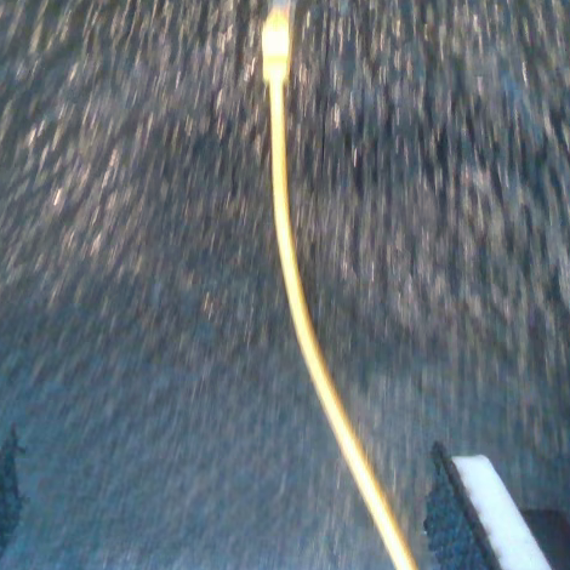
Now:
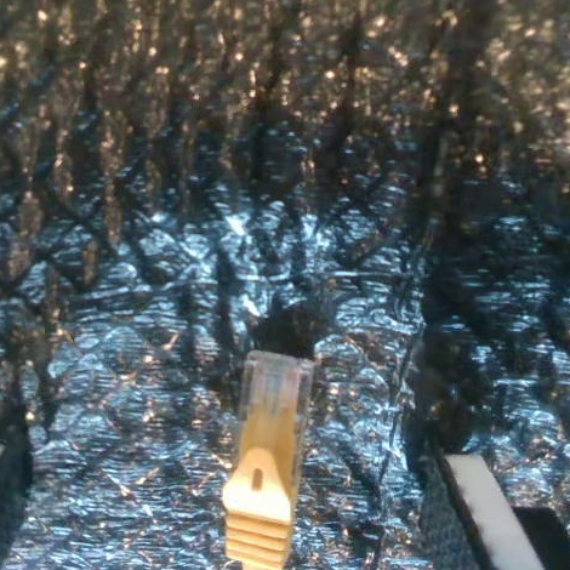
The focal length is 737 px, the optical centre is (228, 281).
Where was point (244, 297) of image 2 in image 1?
out of view
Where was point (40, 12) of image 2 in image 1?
out of view
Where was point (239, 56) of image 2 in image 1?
out of view
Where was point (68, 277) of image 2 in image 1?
out of view
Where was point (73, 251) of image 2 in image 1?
out of view
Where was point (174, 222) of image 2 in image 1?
out of view
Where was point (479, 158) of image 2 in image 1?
out of view
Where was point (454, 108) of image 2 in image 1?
out of view
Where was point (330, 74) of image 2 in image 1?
out of view
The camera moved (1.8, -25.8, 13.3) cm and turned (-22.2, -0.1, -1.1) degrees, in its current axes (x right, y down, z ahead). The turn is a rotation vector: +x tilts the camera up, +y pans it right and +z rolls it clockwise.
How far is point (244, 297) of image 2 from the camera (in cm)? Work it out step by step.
Same point in image 1: out of view, so can't triangulate
Depth ≈ 12.8 cm
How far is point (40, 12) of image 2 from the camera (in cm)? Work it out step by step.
Same point in image 1: out of view, so can't triangulate
Depth ≈ 11.2 cm
